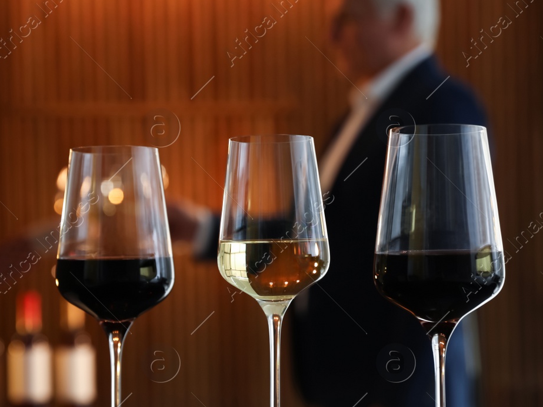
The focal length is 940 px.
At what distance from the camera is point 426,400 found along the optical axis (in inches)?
68.7

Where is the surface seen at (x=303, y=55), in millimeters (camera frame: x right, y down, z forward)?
(127, -592, 3793)

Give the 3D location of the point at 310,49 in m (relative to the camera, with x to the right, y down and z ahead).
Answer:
(0.16, -0.62, 3.79)

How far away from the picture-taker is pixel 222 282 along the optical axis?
3.88m

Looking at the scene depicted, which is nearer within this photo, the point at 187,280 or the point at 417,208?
the point at 417,208

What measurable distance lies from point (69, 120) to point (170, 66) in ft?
1.52

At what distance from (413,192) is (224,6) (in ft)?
10.3

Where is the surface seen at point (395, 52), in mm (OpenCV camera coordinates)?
(284, -344, 2164)

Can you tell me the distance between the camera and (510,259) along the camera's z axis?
3.56 meters

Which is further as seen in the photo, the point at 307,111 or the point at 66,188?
the point at 307,111

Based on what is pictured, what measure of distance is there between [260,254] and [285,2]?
3069 millimetres

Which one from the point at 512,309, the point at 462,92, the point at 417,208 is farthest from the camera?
the point at 512,309

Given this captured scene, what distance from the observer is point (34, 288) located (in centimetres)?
379

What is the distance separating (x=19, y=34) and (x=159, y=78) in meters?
0.59

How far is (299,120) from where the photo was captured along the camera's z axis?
3.76 m

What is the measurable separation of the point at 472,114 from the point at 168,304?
2.14 metres

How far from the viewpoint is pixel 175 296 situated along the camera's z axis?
3.81 metres

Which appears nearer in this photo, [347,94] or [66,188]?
[66,188]

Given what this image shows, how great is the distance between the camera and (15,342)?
337 centimetres

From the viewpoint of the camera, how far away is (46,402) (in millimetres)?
3086

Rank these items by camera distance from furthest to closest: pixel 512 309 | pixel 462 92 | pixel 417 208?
1. pixel 512 309
2. pixel 462 92
3. pixel 417 208

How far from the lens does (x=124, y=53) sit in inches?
152

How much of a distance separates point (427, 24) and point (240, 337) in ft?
6.35
